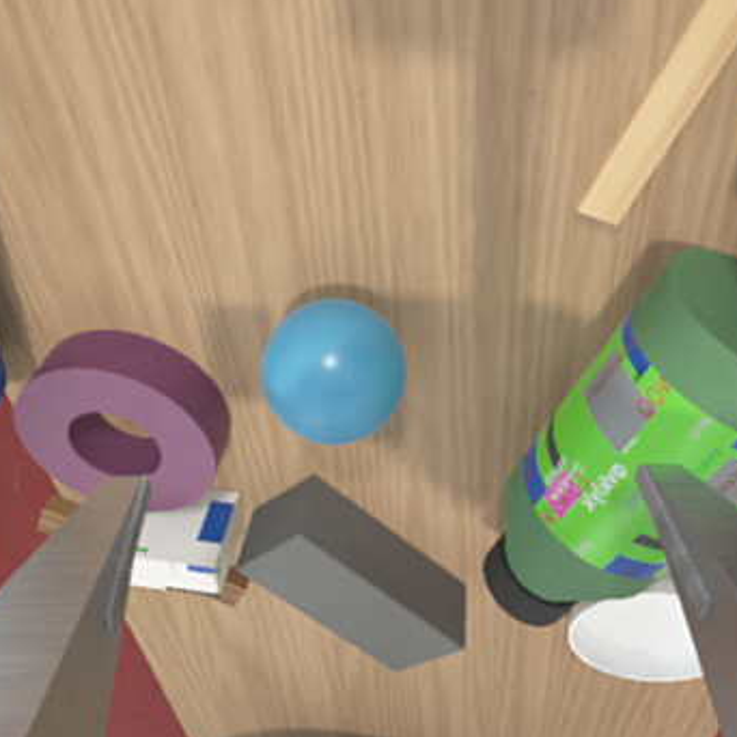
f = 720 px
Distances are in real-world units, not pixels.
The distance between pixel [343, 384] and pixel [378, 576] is 10.5 centimetres.
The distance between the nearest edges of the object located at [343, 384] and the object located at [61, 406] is 3.2 centimetres.
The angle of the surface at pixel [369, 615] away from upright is 90°.
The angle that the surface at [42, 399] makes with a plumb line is 90°.
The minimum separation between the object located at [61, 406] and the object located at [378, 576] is 2.7 centimetres.
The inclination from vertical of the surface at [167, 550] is 1°.
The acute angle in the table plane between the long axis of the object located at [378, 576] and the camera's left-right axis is 44°.
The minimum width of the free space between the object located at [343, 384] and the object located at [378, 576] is 4.9 centimetres.
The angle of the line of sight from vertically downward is 42°.
